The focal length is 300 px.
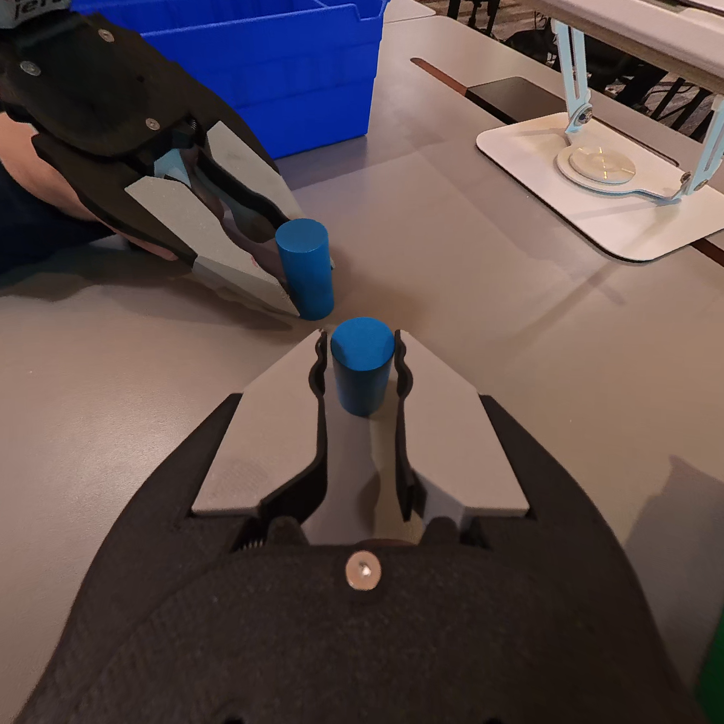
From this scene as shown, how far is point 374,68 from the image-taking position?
0.29 metres

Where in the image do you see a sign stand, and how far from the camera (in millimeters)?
(587,188), 299 millimeters

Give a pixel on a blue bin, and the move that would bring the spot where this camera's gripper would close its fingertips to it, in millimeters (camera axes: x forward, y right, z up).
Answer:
(274, 70), offset (100, -73, 228)

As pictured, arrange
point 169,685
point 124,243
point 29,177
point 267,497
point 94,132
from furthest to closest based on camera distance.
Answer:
1. point 124,243
2. point 29,177
3. point 94,132
4. point 267,497
5. point 169,685

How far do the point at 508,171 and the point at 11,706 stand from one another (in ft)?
1.58

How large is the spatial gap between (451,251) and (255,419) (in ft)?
0.75

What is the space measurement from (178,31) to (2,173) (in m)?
0.15

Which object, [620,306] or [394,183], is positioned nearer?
[620,306]

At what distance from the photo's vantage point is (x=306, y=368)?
0.344 feet

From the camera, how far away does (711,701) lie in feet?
0.40

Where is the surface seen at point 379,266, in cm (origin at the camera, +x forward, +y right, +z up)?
(24.6, 1.4, 7.7)

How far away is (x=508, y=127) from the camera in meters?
0.35

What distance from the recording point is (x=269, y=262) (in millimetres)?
246

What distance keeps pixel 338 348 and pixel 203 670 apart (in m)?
0.11

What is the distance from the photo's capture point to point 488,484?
0.222 ft

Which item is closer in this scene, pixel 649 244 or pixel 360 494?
pixel 360 494

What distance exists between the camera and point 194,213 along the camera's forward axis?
0.524ft

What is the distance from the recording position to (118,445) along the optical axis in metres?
0.17

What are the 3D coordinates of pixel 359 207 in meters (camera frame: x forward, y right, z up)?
(0.283, -0.002, 0.144)
